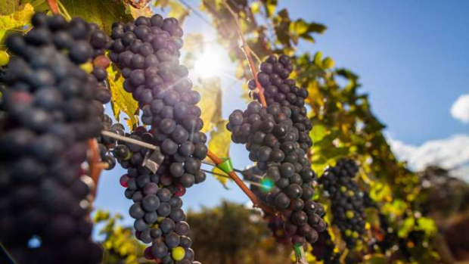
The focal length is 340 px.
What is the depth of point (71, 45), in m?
0.184
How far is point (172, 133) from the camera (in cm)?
25.0
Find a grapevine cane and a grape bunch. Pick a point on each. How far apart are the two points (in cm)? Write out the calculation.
Grapevine cane: pixel (241, 184), depth ≈ 30.0 cm
Grape bunch: pixel (281, 149), depth ≈ 31.5 cm
Offset across the image ≈ 4.8 cm
Depth offset = 31.5 - 30.0 = 1.5 cm
Distance = √(offset across the image² + depth offset²) = √(4.8² + 1.5²) = 5.0 cm
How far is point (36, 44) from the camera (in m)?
0.182
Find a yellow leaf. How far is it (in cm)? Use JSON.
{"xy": [121, 97], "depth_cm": 34.7}
